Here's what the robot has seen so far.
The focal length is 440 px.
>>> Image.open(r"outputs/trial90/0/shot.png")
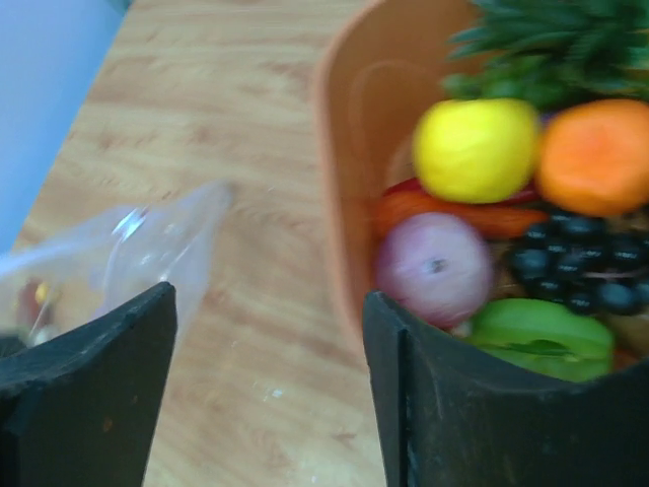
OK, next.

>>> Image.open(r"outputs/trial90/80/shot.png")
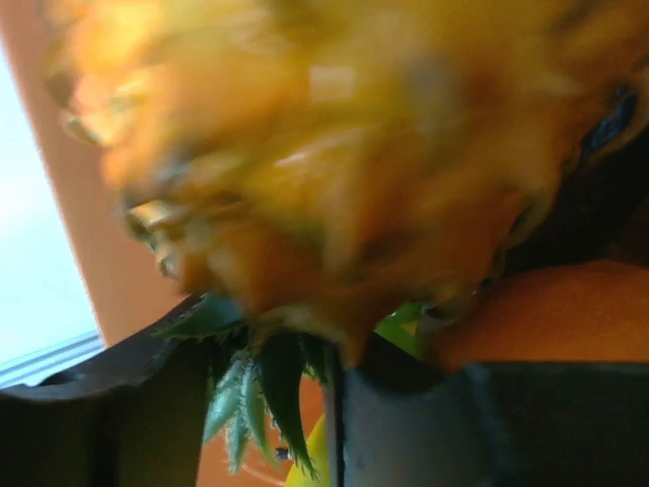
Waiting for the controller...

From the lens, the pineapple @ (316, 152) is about 64 mm away.
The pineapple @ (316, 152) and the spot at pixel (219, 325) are 49 mm apart.
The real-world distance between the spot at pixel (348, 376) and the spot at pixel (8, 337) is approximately 717 mm.
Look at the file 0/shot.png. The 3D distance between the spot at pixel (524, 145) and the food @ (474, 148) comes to 32 mm.
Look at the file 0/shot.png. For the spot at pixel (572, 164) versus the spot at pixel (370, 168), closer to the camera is the spot at pixel (572, 164).
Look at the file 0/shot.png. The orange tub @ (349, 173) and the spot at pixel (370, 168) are 58 mm apart.
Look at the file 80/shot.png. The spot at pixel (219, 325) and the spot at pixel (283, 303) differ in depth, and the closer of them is the spot at pixel (283, 303).
